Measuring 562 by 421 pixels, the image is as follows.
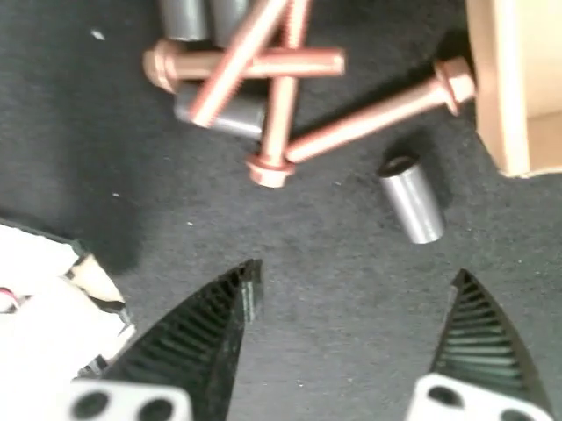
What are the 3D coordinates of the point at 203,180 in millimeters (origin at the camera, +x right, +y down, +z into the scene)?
(-37, -12, 199)

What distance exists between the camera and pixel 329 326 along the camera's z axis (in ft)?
0.767

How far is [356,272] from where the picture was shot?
21.1 centimetres

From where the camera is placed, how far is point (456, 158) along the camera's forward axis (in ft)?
0.570

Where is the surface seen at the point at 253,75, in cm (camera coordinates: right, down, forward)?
(-0.9, -5.1, 15.8)

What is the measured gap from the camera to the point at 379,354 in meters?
0.240

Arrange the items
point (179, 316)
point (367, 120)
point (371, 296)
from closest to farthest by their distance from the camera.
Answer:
point (179, 316)
point (367, 120)
point (371, 296)

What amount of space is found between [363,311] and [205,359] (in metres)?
0.151

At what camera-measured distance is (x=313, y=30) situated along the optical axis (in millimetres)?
158

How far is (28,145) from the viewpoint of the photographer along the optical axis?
20.4 centimetres

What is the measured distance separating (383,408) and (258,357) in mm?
90

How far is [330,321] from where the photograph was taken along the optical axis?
0.760 ft

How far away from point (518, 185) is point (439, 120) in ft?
0.152

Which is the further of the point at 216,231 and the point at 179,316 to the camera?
the point at 216,231

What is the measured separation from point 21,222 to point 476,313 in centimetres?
23.9

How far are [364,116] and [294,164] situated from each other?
0.127ft

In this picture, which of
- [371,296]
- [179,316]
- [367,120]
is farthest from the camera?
[371,296]

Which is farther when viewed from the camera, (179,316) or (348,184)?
(348,184)

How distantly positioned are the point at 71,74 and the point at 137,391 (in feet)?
0.514

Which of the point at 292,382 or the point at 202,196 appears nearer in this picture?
the point at 202,196

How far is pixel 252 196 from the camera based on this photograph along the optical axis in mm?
198

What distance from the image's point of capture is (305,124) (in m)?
0.179

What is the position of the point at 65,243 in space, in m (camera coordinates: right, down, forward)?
(-0.124, 0.023, 0.234)
